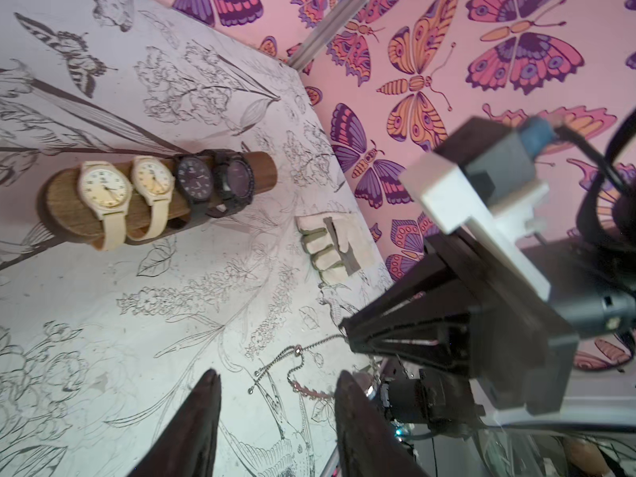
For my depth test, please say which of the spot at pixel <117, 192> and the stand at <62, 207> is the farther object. The spot at pixel <117, 192> is the farther one.
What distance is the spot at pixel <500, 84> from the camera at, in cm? The depth is 59.8 centimeters.
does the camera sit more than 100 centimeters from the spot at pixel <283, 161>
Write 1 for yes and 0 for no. 0
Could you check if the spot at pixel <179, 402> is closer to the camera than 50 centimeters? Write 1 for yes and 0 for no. 1
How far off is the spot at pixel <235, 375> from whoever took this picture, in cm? The camera is 29.8 centimeters from the spot at pixel <235, 375>.
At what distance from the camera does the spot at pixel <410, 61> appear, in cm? I'd say 66.3 centimeters.
